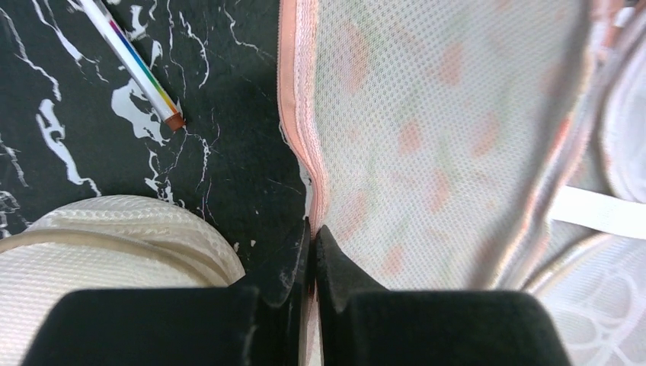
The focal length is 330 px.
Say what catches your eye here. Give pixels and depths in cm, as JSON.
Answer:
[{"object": "thin coloured strip", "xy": [139, 63], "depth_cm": 17.7}, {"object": "lid", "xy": [312, 229], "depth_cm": 12.8}]

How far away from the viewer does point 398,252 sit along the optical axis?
0.219 m

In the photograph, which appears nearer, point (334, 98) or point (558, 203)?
point (334, 98)

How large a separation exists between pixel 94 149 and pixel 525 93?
0.864 feet

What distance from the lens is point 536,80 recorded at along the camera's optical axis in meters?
0.194

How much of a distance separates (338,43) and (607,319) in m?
0.285

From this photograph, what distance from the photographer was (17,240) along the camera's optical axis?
0.167 meters

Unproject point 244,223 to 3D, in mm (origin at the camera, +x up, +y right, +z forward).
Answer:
(-24, -48, 218)

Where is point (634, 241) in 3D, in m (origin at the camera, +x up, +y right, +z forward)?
(-0.038, 0.216, 0.221)

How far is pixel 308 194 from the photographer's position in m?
0.213

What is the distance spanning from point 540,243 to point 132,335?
0.830 feet

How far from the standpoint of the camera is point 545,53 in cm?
19.0

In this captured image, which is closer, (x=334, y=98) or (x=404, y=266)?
(x=334, y=98)

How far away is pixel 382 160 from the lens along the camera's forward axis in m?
0.200

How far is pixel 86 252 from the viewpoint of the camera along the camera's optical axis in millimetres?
170

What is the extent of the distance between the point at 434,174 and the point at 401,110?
0.046 metres

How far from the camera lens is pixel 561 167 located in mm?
205
